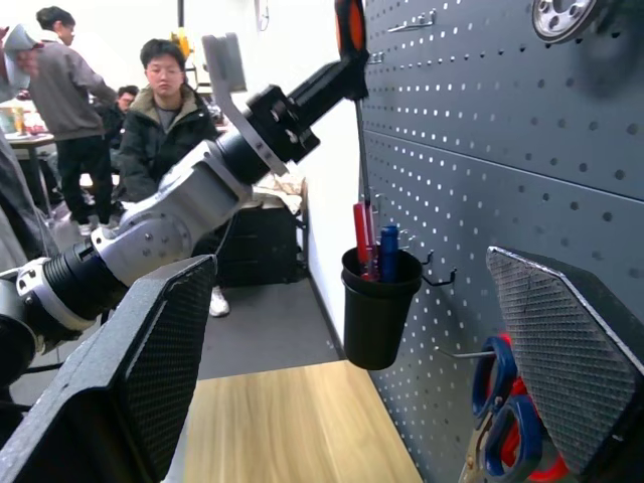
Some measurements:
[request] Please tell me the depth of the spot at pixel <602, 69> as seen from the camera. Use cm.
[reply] Approximately 21.6 cm.
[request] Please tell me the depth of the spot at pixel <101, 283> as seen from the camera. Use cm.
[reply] Approximately 29.1 cm.
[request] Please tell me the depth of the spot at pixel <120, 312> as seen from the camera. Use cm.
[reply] Approximately 7.0 cm.
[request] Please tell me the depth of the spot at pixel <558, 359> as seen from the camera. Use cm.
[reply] Approximately 7.6 cm.
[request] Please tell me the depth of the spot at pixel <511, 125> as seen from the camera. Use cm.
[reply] Approximately 29.1 cm.
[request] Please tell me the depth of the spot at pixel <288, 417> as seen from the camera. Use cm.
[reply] Approximately 56.2 cm.
